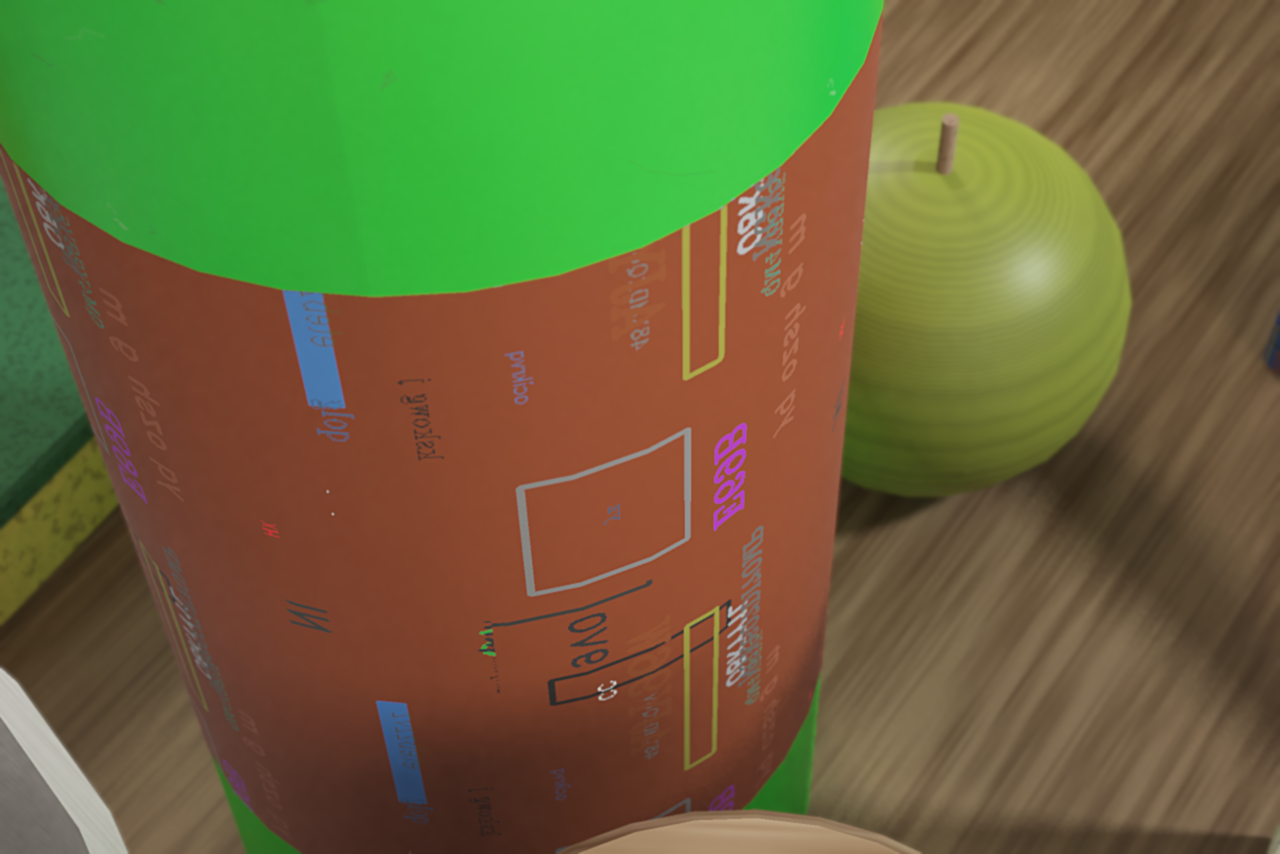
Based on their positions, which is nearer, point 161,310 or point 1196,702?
point 161,310

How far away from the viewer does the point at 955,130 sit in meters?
0.31

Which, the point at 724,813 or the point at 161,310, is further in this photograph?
the point at 724,813

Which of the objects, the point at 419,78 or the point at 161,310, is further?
the point at 161,310

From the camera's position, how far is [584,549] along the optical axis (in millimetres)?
206

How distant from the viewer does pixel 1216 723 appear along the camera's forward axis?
32.4cm

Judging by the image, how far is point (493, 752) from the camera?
23.3 centimetres

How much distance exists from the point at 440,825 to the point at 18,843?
48 millimetres

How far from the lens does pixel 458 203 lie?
0.17 metres

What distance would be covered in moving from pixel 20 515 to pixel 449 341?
17.4cm

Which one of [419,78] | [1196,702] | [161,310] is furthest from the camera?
[1196,702]

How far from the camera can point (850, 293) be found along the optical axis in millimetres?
219

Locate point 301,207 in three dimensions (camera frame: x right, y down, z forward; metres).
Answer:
(-0.027, -0.017, 0.166)

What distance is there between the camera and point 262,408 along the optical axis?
7.42 inches

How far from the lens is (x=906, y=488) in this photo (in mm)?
330

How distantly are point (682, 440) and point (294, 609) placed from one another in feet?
0.15

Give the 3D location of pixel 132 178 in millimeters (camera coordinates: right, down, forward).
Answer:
(-41, -20, 170)

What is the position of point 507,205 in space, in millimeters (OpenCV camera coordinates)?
(-11, -18, 167)

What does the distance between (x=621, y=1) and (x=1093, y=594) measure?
20.7 cm

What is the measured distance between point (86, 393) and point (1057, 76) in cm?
25.2

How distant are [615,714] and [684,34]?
0.10 m

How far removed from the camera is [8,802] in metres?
0.22

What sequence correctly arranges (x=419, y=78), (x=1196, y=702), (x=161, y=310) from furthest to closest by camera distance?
(x=1196, y=702) > (x=161, y=310) > (x=419, y=78)
